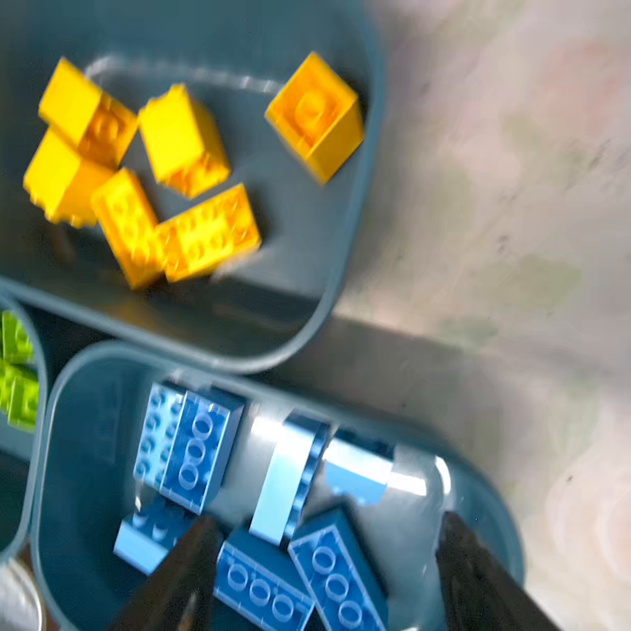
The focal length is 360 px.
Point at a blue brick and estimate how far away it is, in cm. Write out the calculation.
Pixel: (213, 410)
Opposite edges: (173, 442), (228, 457)
Span in the image = sqrt((228 - 173)^2 + (457 - 442)^2) = 57 px
Actual span: about 3.7 cm
Depth = focal length * actual span / span in the image = 360 * 3.7 / 57 = 23.4 cm
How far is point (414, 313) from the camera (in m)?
0.207
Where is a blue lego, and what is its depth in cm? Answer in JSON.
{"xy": [325, 550], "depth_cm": 19.4}
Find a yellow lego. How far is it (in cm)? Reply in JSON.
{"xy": [314, 116], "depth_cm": 17.2}
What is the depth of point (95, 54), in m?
0.239
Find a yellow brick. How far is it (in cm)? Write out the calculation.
Pixel: (79, 110)
Opposite edges: (66, 140), (104, 93)
Span in the image = sqrt((104 - 66)^2 + (140 - 93)^2) = 60 px
Actual span: about 3.6 cm
Depth = focal length * actual span / span in the image = 360 * 3.6 / 60 = 21.6 cm
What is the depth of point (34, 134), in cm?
23.8
